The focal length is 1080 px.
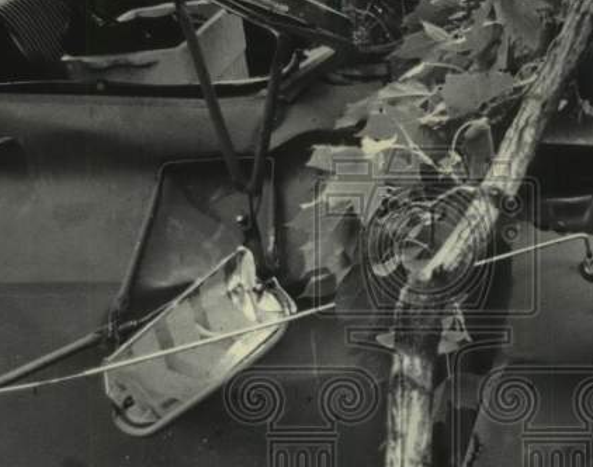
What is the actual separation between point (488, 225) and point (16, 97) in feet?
4.33

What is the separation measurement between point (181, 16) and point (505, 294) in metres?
0.95

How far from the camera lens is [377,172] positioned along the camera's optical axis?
2.42m

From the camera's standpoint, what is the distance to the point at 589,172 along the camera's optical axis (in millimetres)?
2904

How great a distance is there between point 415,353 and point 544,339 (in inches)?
21.2

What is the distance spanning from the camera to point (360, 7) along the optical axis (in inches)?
111

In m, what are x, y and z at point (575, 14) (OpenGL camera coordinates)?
(0.63, 0.50, -2.40)

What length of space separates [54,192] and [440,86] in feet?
3.36

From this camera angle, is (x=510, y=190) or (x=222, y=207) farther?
(x=222, y=207)

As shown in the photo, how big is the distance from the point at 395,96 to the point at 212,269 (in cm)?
60

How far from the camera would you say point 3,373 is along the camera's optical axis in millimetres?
2872

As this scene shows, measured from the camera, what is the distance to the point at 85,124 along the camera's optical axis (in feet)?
9.20

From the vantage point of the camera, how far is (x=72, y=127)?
2.81m

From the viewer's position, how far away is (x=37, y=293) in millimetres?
2804

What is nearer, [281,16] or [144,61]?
[281,16]

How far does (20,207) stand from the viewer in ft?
9.28

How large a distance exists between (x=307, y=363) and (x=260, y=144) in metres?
0.56

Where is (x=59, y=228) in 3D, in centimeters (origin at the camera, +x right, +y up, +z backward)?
(-59, 1, -280)

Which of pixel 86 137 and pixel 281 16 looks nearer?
pixel 281 16

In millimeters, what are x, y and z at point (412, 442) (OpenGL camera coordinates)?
(215, -388, -1987)

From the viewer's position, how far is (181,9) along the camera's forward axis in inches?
92.7
